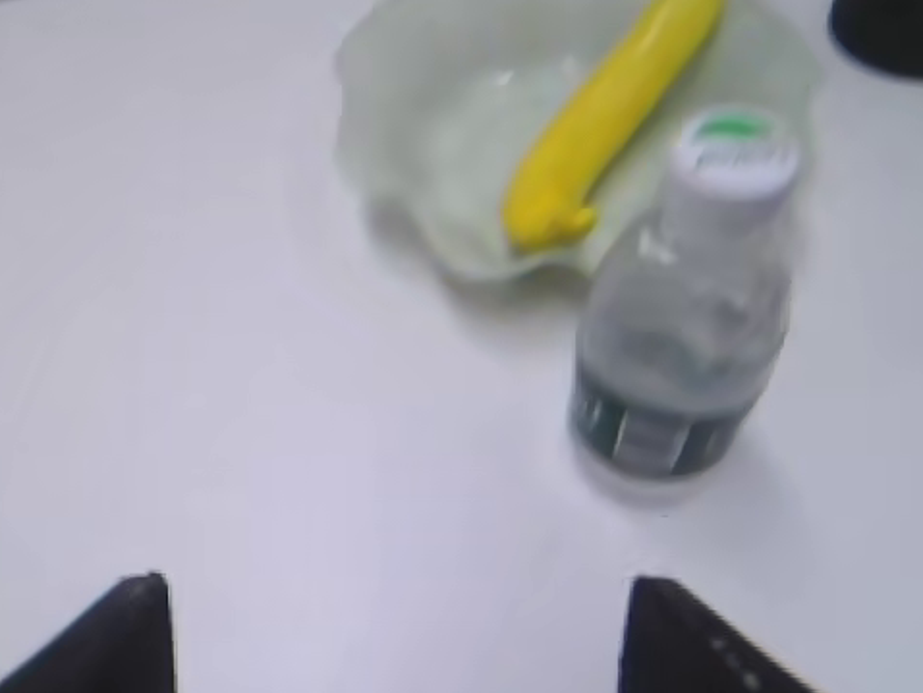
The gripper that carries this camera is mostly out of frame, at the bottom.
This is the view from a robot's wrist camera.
> Please give the three-axis offset from the jaws to the bottle located at (688,309).
a: 8.3 centimetres to the left, 0.3 centimetres up, 15.4 centimetres forward b: 8.3 centimetres to the right, 0.3 centimetres up, 15.4 centimetres forward
b
